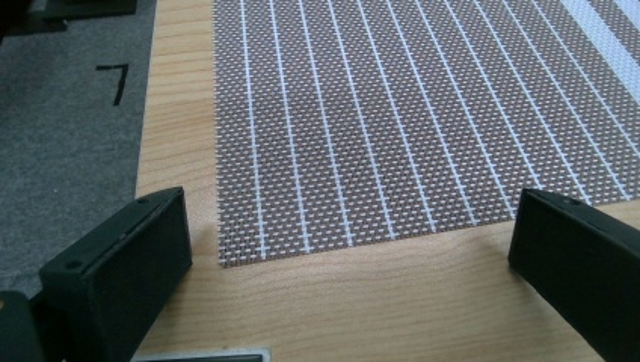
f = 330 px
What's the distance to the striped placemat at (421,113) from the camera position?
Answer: 11.7 cm
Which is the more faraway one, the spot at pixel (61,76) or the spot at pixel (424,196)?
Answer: the spot at pixel (61,76)
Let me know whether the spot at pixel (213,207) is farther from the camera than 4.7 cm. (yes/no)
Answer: yes
